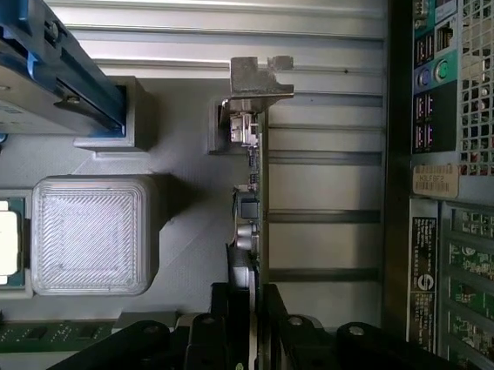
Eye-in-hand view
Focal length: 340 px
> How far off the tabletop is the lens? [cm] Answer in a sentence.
The camera is at 22.5 centimeters.
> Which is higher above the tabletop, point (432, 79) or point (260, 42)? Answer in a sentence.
Point (432, 79) is higher.
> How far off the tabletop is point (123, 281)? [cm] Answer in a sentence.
It's 14.4 centimeters up.
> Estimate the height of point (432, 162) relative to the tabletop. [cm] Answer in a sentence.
Its height is 4.4 centimeters.
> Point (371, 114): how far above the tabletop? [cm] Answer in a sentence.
It's 0.0 centimeters up.
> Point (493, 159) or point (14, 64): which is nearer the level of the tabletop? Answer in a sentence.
It's point (493, 159).
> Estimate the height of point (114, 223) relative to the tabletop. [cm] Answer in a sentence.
It's 14.5 centimeters up.
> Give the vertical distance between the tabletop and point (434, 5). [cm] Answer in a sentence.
Its height is 4.6 centimeters.
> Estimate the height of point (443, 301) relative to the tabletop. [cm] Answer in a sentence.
Its height is 2.7 centimeters.
